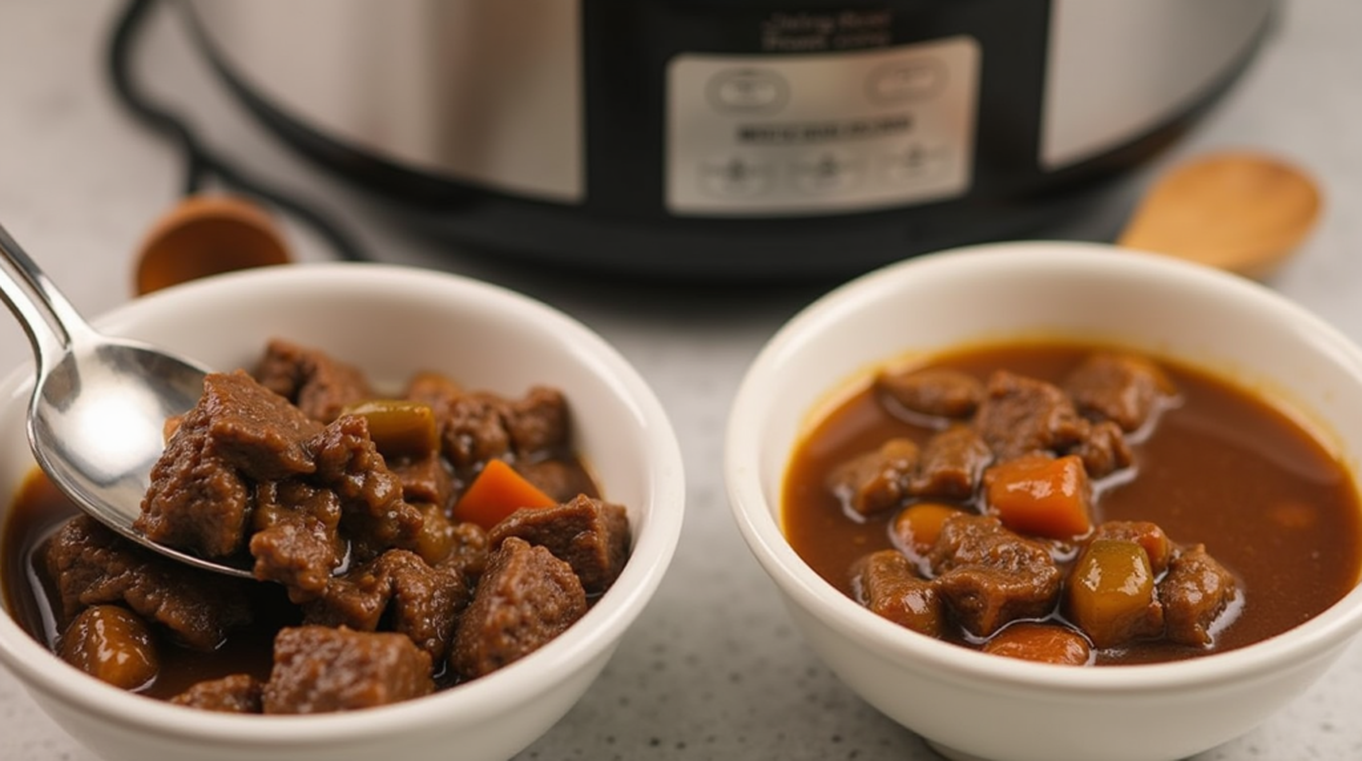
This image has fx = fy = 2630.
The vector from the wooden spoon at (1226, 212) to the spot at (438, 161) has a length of 23.0 cm.
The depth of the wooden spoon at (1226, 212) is 76.4 cm.
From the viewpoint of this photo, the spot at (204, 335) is 65.0 cm away.
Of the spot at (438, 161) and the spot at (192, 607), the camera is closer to the spot at (192, 607).
